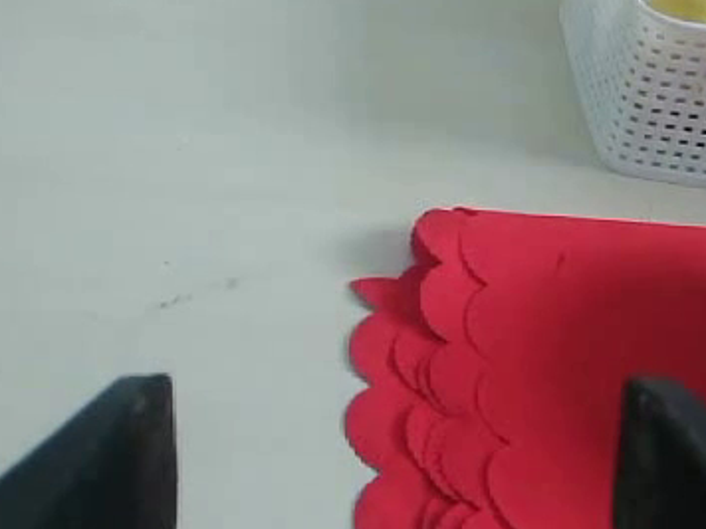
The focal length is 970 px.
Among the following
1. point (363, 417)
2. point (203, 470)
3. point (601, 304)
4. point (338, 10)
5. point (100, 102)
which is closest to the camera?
point (203, 470)

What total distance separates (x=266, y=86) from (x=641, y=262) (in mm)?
212

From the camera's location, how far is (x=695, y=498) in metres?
0.10

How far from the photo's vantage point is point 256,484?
31.9 centimetres

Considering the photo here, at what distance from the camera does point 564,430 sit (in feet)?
1.14

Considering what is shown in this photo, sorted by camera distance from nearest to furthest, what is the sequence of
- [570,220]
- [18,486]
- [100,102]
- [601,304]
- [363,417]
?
1. [18,486]
2. [363,417]
3. [601,304]
4. [570,220]
5. [100,102]

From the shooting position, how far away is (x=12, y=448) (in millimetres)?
319

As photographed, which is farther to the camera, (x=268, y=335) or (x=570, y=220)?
(x=570, y=220)

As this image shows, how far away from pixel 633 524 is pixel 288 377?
0.811 feet

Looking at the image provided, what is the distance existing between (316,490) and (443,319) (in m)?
0.09

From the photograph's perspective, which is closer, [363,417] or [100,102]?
[363,417]

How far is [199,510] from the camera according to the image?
310 millimetres

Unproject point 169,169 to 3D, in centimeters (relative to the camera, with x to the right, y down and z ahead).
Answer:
(-8.2, -4.3, 43.8)

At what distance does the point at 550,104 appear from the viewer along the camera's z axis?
0.53 m

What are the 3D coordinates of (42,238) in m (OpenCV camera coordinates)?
(-0.122, -0.011, 0.393)

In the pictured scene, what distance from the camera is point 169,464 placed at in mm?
119

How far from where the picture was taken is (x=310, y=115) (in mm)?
489

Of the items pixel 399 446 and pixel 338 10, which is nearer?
pixel 399 446

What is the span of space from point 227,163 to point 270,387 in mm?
136

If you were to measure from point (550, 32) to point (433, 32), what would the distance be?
3.10 inches

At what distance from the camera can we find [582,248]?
16.18 inches

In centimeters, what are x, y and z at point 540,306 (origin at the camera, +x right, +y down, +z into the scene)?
(7.5, 1.7, 38.8)

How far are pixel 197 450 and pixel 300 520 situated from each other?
4.2cm
